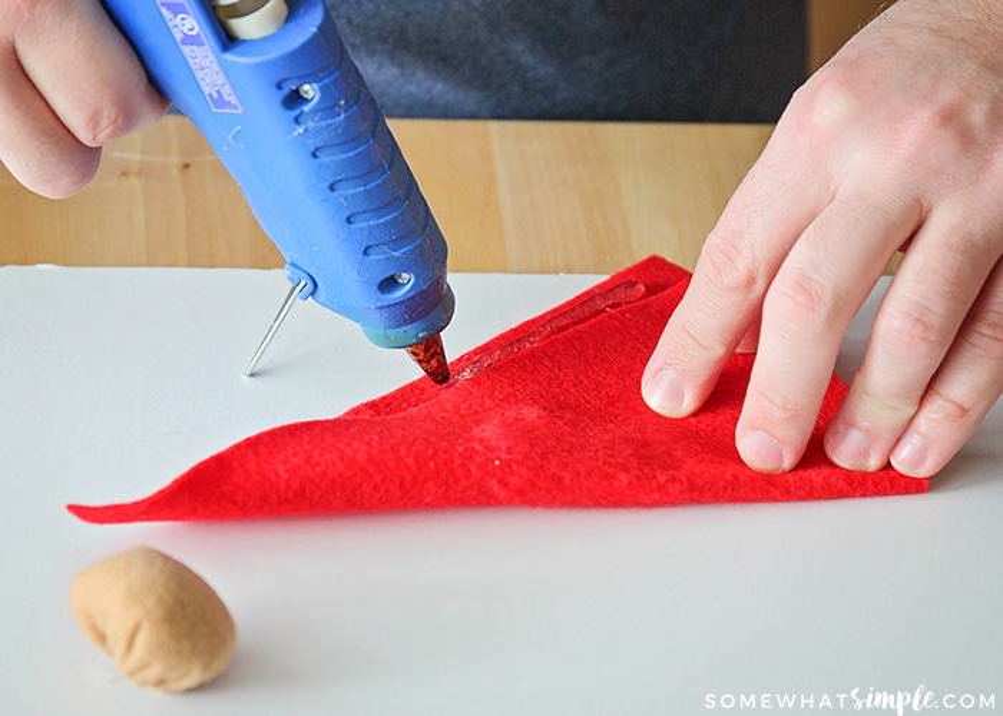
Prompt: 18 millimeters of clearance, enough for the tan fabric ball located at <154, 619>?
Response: Nope.

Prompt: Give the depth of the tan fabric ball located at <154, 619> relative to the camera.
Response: 396 millimeters.

